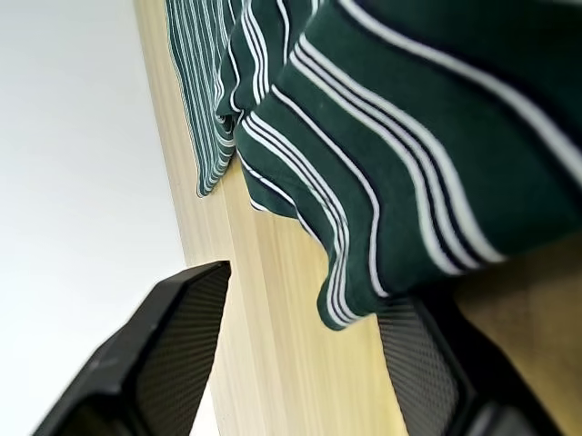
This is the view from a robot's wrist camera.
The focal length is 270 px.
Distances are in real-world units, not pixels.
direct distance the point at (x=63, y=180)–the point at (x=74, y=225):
3.6 in
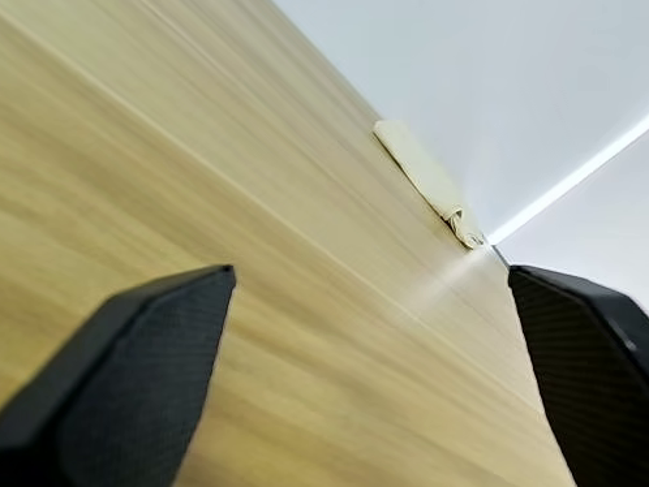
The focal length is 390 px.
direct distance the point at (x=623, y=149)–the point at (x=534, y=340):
35.8 in
